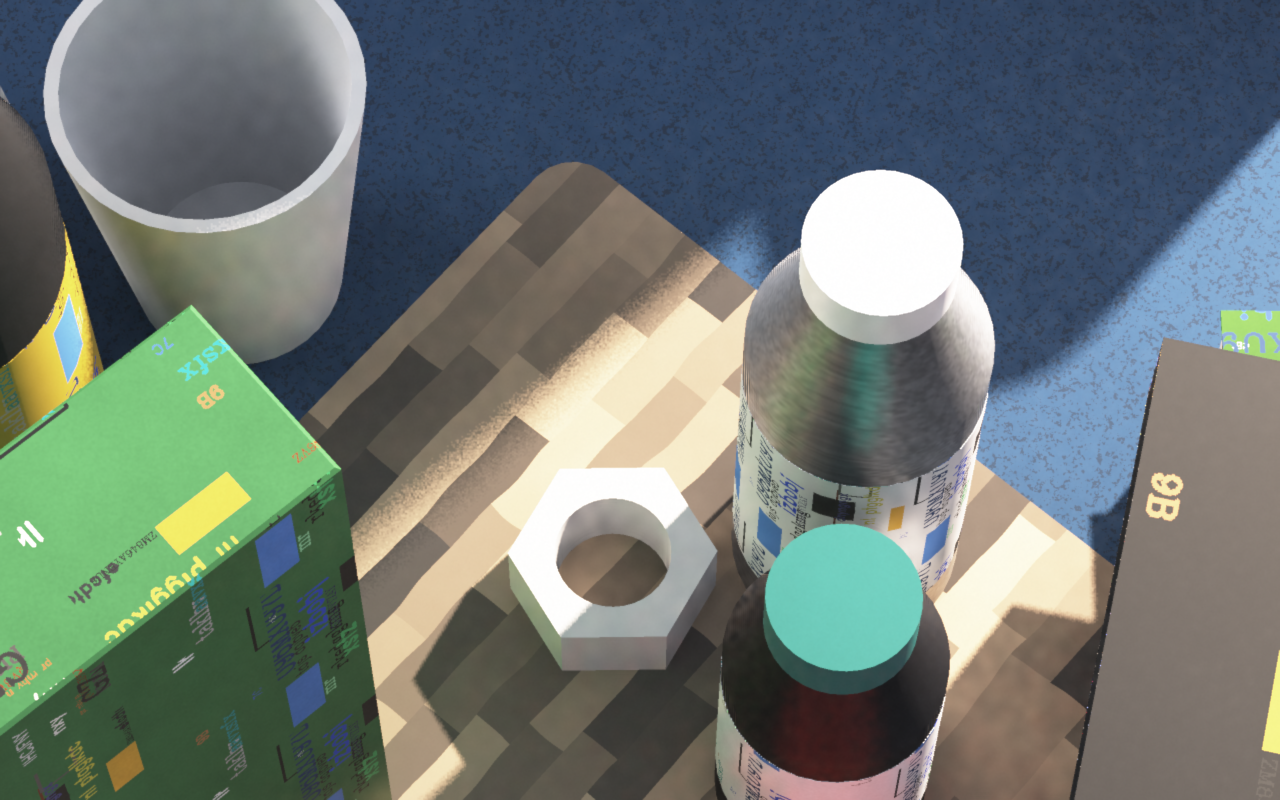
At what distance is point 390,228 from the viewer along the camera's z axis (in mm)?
963

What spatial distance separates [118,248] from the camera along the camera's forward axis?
89.9 centimetres

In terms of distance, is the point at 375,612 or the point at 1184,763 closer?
the point at 1184,763

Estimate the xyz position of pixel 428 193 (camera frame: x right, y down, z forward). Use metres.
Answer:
(-0.048, -0.047, 0.967)

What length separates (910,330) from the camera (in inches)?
31.53

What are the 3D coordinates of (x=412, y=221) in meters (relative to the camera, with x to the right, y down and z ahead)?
(-0.051, -0.040, 0.964)

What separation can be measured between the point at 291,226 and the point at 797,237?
0.136 metres

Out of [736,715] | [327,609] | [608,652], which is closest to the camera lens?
[327,609]

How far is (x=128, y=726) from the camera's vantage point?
0.762 metres

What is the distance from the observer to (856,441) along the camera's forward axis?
2.713ft

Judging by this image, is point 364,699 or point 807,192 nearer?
point 364,699

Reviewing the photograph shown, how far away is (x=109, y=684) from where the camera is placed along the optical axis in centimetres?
74.0

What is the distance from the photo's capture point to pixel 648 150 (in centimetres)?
97.2

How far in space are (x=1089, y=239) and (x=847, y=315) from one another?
0.179m

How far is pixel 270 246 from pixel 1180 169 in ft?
0.714

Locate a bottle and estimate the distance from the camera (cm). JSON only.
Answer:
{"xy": [863, 380], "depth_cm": 81.5}

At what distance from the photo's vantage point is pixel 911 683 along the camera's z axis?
82.9 centimetres

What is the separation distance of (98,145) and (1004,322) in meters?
0.204
